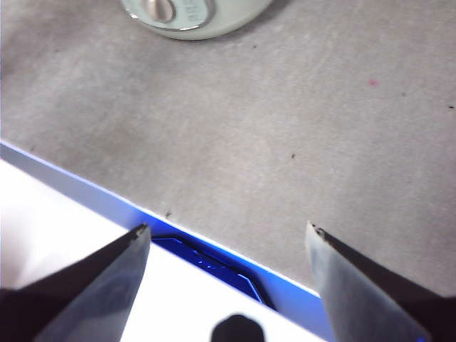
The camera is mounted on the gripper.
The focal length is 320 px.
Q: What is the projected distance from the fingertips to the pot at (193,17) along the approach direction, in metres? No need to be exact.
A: around 0.30 metres
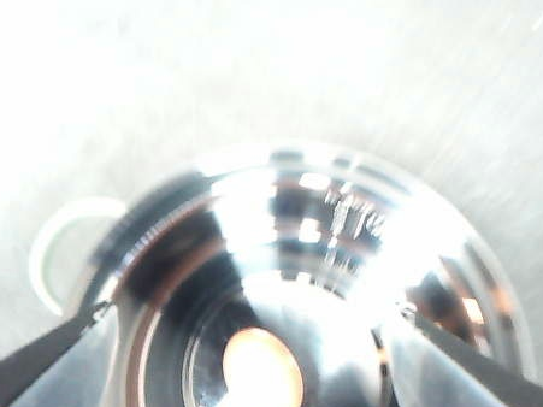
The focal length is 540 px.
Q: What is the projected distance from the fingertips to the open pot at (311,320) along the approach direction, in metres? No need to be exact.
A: around 0.20 metres
